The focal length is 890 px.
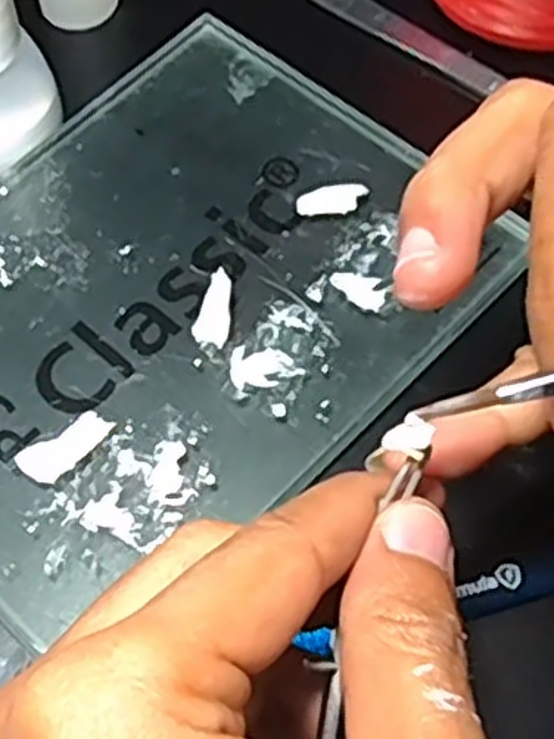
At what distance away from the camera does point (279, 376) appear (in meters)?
0.267

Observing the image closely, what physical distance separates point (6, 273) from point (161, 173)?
65 millimetres

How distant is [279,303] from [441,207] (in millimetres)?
122

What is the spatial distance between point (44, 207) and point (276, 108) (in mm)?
89

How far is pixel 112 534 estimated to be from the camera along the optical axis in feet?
0.792

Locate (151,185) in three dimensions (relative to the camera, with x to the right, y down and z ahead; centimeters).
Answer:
(-4.3, -6.2, 30.8)

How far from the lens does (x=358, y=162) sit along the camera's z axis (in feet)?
1.021

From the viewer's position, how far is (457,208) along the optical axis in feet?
0.532

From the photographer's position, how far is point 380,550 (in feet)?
0.515

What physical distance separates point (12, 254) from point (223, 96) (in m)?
0.097

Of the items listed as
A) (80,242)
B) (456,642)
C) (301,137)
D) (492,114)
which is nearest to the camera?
(456,642)

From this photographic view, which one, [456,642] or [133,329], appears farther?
[133,329]

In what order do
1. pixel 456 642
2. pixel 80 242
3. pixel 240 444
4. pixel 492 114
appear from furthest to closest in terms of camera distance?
pixel 80 242, pixel 240 444, pixel 492 114, pixel 456 642

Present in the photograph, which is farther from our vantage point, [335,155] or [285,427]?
[335,155]

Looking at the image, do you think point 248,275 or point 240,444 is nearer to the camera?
point 240,444

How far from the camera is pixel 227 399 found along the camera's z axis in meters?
0.264

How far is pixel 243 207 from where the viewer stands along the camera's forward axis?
0.304m

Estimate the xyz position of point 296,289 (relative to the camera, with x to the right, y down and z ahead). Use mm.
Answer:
(6, -24, 284)

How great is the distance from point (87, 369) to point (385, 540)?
14.1 centimetres

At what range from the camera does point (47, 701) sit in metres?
0.116

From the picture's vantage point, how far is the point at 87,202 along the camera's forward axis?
0.984 ft

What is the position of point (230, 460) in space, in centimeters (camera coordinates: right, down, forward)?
(-1.3, 2.6, 25.5)

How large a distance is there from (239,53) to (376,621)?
0.812 feet
